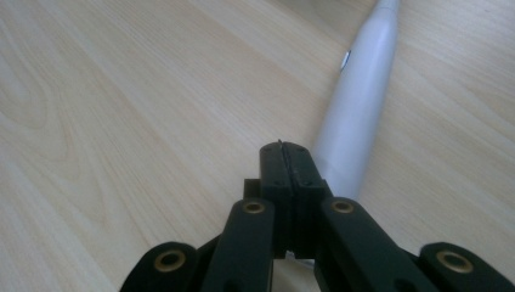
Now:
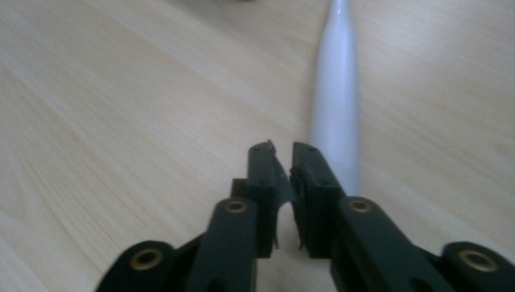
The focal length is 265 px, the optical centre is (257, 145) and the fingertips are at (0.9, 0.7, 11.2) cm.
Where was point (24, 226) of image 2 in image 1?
[102, 228]
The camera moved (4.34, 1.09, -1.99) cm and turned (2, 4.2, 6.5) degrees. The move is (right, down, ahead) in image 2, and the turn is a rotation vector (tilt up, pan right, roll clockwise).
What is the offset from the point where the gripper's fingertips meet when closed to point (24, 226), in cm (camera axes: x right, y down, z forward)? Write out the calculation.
In image 1: (102, 228)
Lens distortion: small
Without the rotation = (102, 228) rotated by (-2, -4.2, -6.5) degrees = (84, 262)
Parallax in x = 84 - 24 = 60 px
Pixels from centre = 84 - 257 = -173 px
Depth = (focal length * move right - pixels from centre * move ahead) / parallax = (265 * 4.34 - (-173) * (-1.99)) / 60 = (1150.1 - 344.27) / 60 = 805.83 / 60 = 13.4 cm
Right of the camera = (x - centre x) * depth / focal length = (24 - 257) * 13.4 / 265 = -11.8 cm
Down from the camera = (y - centre y) * depth / focal length = (226 - 145) * 13.4 / 265 = 4.1 cm
Offset = (right, down, depth) - fingertips = (-11.8, 4.1, 13.4) - (0.9, 0.7, 11.2) = (-12.7, 3.4, 2.2) cm
Between the fingers? no
